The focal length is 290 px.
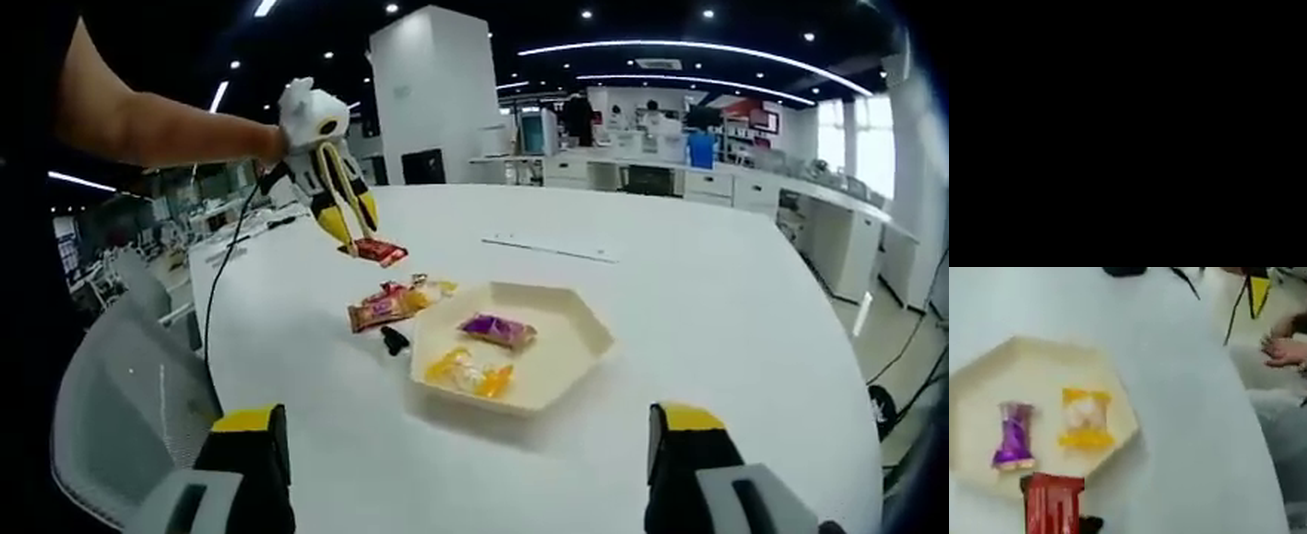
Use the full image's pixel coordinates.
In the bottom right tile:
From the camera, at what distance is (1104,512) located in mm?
255

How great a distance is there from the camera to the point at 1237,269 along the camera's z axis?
0.366 metres

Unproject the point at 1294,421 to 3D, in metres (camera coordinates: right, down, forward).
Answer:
(0.228, 0.021, 0.349)

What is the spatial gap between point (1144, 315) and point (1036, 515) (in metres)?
0.391

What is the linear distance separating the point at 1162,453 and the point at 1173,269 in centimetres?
45.5

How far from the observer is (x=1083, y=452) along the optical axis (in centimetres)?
28.1

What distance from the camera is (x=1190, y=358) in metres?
0.412

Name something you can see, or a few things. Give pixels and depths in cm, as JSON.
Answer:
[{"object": "purple wrapped sweet", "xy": [1013, 434], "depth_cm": 26.1}, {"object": "yellow packet", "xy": [1084, 419], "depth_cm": 29.2}, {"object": "cream hexagonal tray", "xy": [960, 406], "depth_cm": 29.3}]

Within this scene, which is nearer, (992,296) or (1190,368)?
(1190,368)

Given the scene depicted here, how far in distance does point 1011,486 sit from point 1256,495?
0.258 metres

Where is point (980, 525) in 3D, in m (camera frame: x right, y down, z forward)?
(-0.131, 0.114, 0.224)

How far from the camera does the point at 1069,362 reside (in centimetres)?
35.0

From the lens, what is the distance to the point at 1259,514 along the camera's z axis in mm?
278

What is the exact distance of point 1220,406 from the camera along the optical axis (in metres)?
0.362

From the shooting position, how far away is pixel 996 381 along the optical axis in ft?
1.071

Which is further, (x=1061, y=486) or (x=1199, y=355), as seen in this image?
(x=1199, y=355)

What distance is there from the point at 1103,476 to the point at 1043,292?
1.164 feet

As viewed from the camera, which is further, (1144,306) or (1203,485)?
(1144,306)
